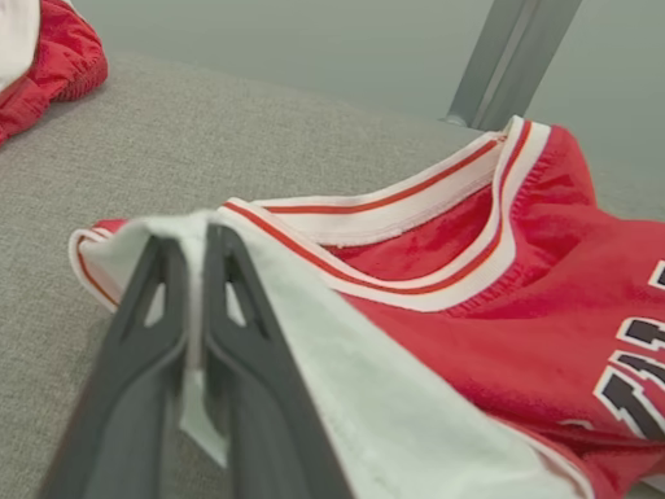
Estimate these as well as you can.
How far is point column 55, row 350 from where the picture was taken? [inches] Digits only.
8.2
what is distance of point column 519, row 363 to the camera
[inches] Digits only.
8.4
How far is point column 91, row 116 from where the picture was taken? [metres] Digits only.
0.336
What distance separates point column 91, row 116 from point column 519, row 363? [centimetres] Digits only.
25.0
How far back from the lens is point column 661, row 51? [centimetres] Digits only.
73.5
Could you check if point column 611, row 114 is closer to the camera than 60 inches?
Yep.
